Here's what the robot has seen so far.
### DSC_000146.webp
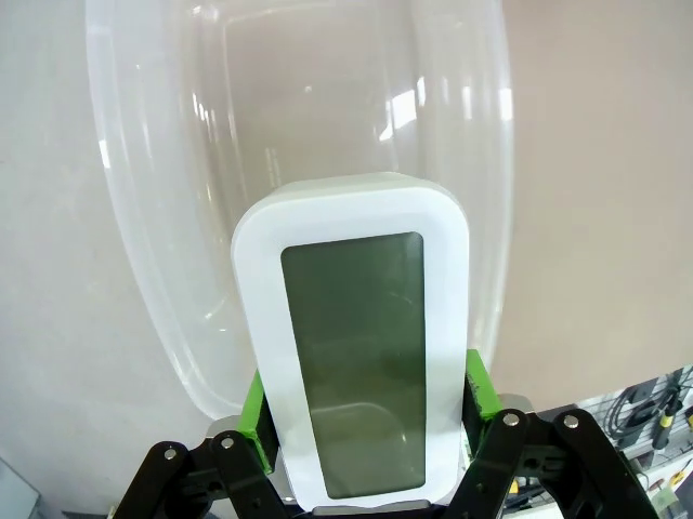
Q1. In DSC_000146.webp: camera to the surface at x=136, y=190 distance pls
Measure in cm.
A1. 20.3

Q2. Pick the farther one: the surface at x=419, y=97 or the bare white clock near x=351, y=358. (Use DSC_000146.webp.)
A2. surface at x=419, y=97

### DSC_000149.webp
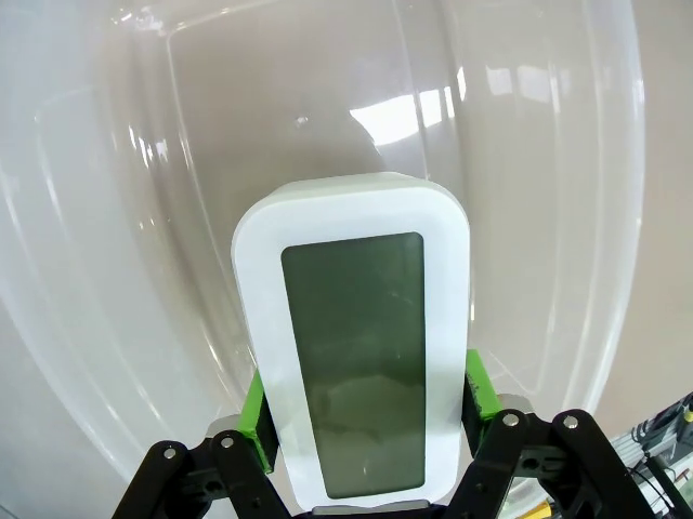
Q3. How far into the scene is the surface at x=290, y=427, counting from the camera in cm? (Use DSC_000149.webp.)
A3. 12.1

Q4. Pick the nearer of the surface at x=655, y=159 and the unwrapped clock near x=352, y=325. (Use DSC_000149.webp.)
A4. unwrapped clock near x=352, y=325

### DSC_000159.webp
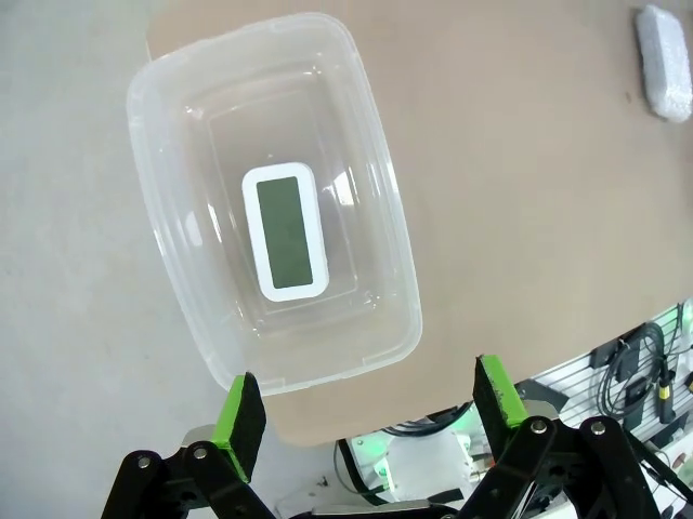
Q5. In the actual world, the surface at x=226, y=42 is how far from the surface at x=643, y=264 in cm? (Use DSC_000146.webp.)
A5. 44.0

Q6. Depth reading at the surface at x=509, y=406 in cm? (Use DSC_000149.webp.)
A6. 10.6

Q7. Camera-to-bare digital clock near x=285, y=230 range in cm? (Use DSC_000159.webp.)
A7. 37.8

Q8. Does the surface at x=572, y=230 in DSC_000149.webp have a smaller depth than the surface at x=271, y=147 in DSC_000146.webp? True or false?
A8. True.

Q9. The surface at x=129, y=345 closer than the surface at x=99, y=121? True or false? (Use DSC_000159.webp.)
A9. False.

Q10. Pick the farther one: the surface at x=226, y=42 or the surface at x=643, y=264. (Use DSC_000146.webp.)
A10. surface at x=643, y=264

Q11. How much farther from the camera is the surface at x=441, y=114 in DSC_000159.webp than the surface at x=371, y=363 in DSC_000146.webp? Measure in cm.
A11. 29.8

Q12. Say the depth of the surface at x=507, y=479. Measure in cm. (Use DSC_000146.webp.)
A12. 7.5

